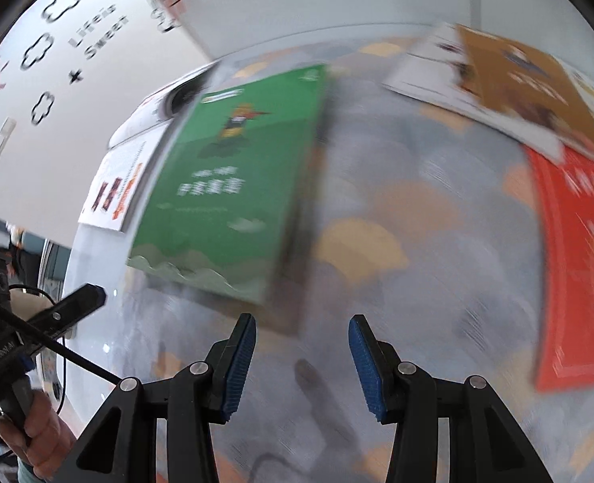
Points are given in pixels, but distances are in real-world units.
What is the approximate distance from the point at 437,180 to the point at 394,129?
0.178ft

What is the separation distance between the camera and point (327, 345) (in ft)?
0.441

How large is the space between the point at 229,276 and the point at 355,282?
0.075m

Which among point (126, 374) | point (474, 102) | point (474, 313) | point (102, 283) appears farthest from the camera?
point (102, 283)

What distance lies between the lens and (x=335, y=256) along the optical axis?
151 millimetres

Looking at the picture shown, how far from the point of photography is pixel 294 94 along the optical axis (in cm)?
18.9

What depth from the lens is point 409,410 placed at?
0.173 feet

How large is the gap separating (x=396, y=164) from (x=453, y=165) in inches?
1.62

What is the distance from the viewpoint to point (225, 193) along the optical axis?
175 millimetres

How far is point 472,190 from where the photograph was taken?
0.129m

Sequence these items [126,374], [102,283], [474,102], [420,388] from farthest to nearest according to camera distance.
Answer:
[102,283]
[126,374]
[474,102]
[420,388]

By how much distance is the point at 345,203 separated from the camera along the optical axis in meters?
0.159

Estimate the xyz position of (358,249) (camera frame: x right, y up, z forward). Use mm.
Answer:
(37, -5, 146)

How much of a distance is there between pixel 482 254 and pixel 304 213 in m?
0.119

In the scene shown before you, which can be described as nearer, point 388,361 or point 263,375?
point 388,361

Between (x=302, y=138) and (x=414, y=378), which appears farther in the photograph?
(x=302, y=138)

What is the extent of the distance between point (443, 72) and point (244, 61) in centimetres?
30.4

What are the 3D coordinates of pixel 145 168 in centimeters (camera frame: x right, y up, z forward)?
(-21.5, 10.6, 29.5)

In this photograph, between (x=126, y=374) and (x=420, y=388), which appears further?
(x=126, y=374)

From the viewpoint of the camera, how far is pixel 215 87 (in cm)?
31.7

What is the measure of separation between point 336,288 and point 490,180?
128 millimetres

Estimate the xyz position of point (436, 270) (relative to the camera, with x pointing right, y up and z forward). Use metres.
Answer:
(0.080, -0.015, 0.125)

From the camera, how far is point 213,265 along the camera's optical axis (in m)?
0.154
